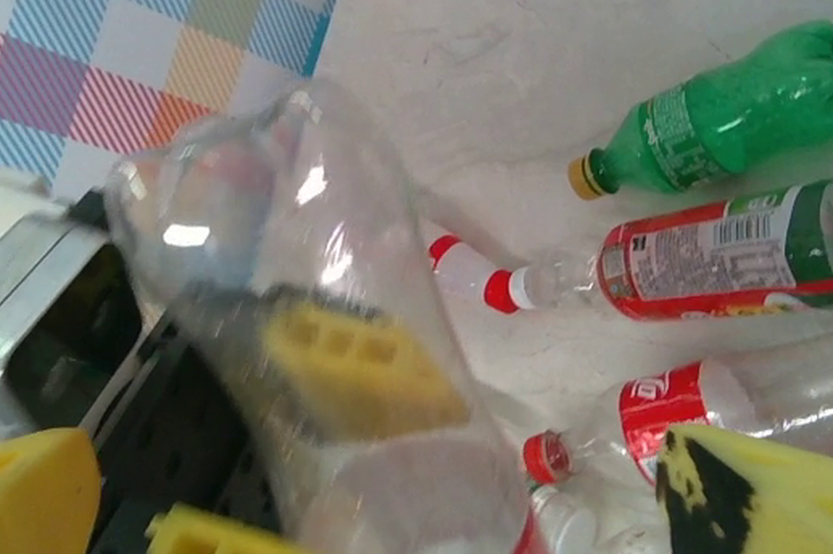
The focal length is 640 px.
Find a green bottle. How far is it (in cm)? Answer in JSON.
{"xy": [793, 94], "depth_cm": 31.4}
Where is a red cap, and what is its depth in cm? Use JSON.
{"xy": [545, 456], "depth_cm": 38.3}
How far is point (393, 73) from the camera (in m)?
0.676
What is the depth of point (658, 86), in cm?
42.9
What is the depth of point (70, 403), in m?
0.145
